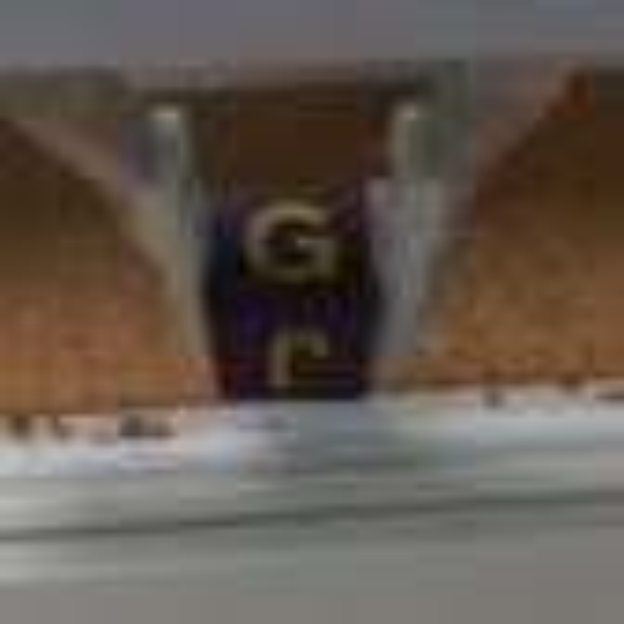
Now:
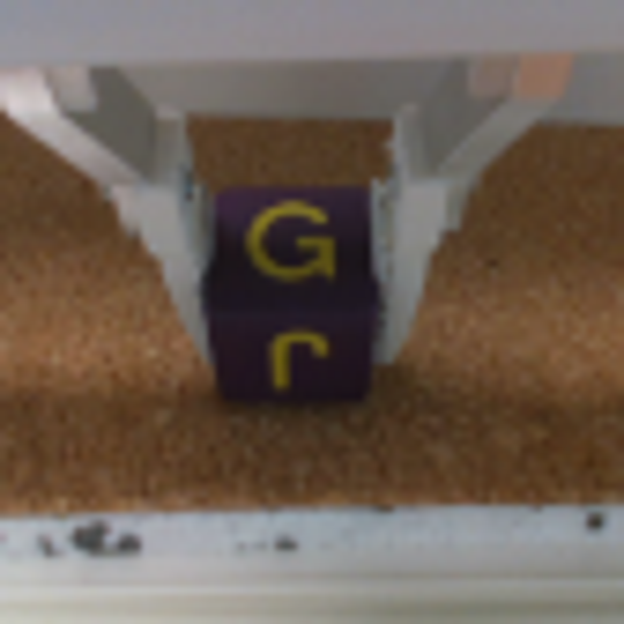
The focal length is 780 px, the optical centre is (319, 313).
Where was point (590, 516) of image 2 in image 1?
[489, 395]
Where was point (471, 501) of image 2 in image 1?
[402, 389]
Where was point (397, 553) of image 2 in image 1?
[352, 429]
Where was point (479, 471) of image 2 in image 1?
[409, 369]
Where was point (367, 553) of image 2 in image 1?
[330, 430]
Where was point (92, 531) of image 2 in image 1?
[135, 423]
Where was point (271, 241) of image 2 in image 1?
moved
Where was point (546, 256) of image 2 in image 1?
[485, 201]
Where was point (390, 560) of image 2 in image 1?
[346, 434]
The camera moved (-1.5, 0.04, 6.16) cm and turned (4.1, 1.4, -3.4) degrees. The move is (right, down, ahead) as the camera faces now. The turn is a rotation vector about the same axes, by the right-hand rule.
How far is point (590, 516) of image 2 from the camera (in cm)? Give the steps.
Match in image 1: (489, 395)
Lens distortion: small
Without the rotation = (489, 395) rotated by (-4.1, -1.4, 3.4) degrees = (464, 461)
Shift in x = 464 - 590 = -126 px
Pixels from centre = 464 - 319 = 145 px
Depth = (focal length × move right - pixels from centre × move ahead) / shift = (780 × (-1.5) - 145 × 6.16) / (-126) = (-1170 - 893.2) / (-126) = -2063.2 / (-126) = 16.4 cm
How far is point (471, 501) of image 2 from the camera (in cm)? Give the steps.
Match in image 1: (402, 389)
Lens distortion: small
Without the rotation = (402, 389) rotated by (-4.1, -1.4, 3.4) degrees = (377, 450)
Shift in x = 377 - 471 = -94 px
Pixels from centre = 377 - 319 = 58 px
Depth = (focal length × move right - pixels from centre × move ahead) / shift = (780 × (-1.5) - 58 × 6.16) / (-94) = (-1170 - 357.28) / (-94) = -1527.28 / (-94) = 16.2 cm
